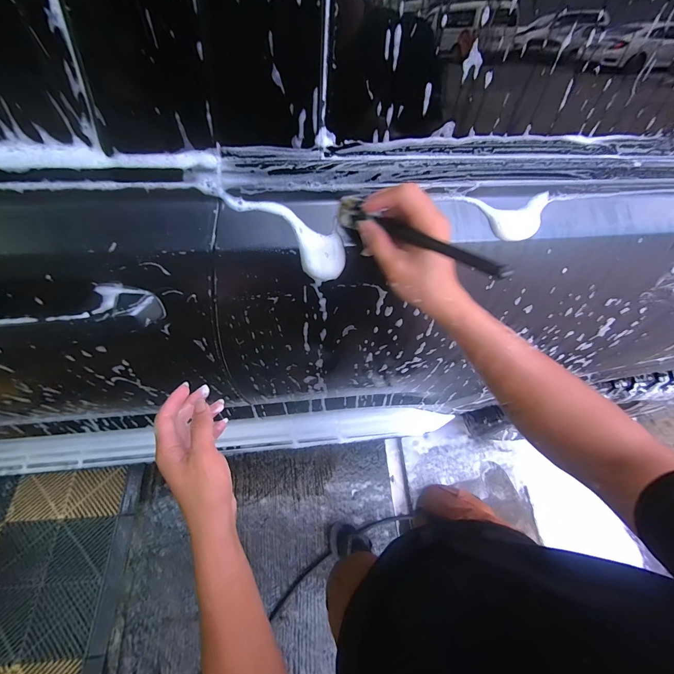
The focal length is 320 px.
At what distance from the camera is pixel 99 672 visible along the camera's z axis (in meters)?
1.009

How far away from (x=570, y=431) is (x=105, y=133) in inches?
21.78

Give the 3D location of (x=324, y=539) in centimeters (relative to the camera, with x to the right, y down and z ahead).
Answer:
(-5.3, 82.2, 128.1)

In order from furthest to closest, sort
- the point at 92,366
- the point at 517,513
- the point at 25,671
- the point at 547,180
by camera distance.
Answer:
the point at 517,513
the point at 25,671
the point at 92,366
the point at 547,180

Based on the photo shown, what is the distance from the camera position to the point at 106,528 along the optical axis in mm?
1186

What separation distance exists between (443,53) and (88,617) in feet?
5.683

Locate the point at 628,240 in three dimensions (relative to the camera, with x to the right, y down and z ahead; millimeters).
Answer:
(410, -135, 457)

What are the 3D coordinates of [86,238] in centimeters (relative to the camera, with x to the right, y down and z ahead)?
(-27.6, -10.7, 35.2)

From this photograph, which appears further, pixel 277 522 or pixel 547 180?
pixel 277 522

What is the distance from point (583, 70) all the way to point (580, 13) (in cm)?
5.3

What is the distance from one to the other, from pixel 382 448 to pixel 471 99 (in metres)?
1.399

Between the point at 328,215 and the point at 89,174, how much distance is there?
26.5 centimetres

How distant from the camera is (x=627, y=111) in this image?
15.10 inches

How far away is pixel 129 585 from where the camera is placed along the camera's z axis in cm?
111.6

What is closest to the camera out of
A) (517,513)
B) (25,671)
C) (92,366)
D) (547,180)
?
(547,180)

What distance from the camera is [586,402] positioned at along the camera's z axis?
32.3cm

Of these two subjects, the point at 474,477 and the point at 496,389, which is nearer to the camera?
the point at 496,389

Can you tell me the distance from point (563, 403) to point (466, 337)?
0.116 metres

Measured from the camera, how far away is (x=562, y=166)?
40.7cm

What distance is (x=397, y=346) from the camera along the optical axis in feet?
1.880

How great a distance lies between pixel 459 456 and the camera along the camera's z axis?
1.506 m

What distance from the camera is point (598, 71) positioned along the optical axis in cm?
34.3

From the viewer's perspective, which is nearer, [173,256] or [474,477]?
[173,256]
